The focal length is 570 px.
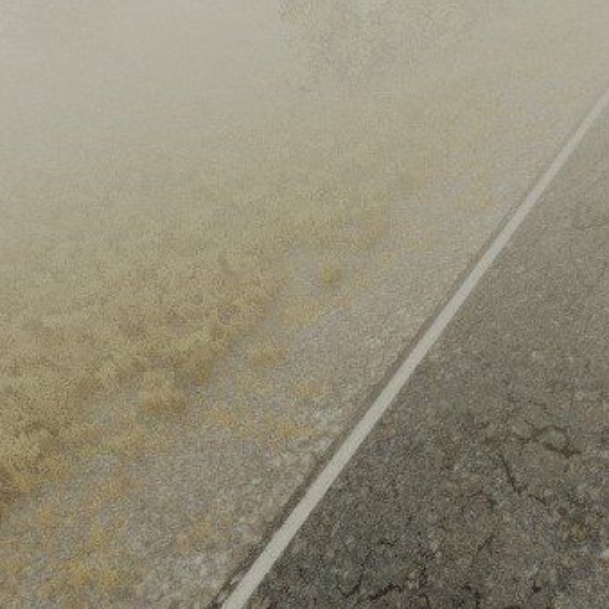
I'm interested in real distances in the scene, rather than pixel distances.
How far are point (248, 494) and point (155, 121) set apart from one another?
15.6 m

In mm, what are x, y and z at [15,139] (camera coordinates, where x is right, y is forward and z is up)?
(-11041, 21344, 6219)

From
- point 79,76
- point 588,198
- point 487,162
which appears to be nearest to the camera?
point 588,198

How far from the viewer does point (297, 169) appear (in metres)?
13.1

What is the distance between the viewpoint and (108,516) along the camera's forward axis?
5.83 metres

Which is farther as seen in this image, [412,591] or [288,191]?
[288,191]

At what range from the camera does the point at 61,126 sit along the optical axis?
20.7 metres

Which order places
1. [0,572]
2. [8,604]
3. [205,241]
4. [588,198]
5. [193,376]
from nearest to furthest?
[8,604]
[0,572]
[193,376]
[588,198]
[205,241]

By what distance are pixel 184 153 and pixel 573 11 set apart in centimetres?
1194

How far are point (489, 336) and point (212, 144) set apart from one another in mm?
11149

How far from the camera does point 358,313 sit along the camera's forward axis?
837 centimetres

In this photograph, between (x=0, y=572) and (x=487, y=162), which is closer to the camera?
(x=0, y=572)

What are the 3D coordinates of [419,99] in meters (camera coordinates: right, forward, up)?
(2.53, 14.68, 4.66)

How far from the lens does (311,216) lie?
35.9 feet

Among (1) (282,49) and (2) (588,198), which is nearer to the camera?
(2) (588,198)

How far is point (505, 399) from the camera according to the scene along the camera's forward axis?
6226 millimetres

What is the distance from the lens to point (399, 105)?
1474cm

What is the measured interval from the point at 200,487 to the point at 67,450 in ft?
6.81

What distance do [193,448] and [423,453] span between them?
260 cm

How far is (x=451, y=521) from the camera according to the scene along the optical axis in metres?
5.05

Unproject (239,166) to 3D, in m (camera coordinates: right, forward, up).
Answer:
(-1.66, 14.27, 3.25)

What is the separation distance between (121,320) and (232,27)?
86.0 ft

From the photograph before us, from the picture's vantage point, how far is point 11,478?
6162 mm
